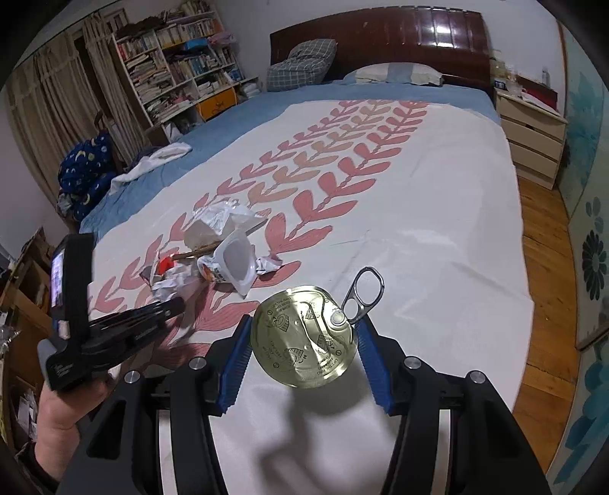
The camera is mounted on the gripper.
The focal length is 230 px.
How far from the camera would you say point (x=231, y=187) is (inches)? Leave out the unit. 18.9
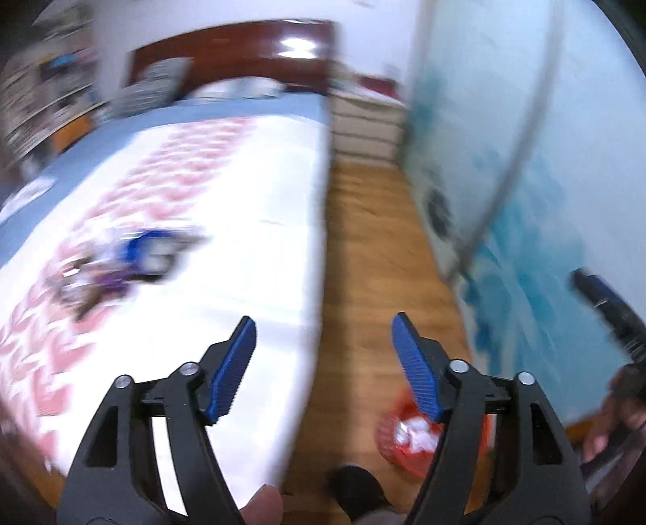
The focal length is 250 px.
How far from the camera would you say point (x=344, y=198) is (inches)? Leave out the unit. 54.5
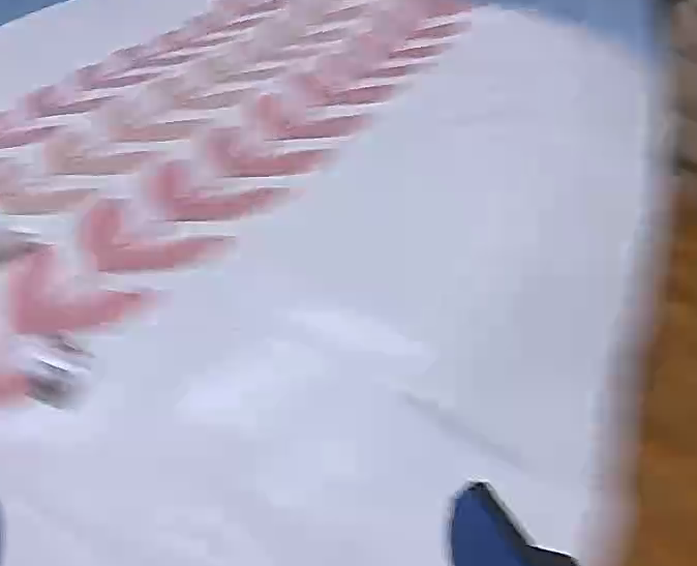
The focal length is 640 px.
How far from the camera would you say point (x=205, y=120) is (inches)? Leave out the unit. 21.4
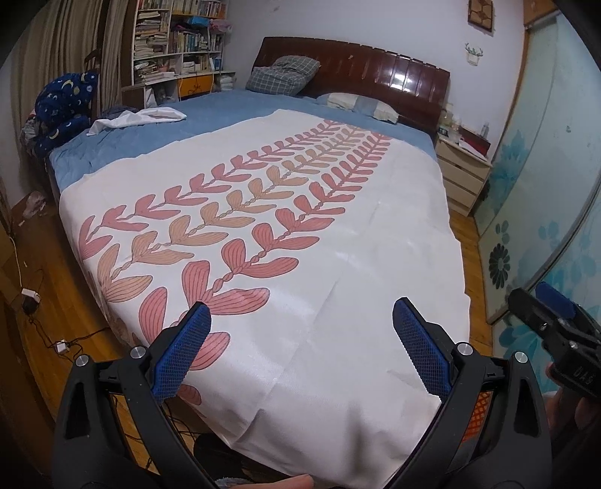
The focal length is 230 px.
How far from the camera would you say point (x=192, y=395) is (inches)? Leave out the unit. 6.3
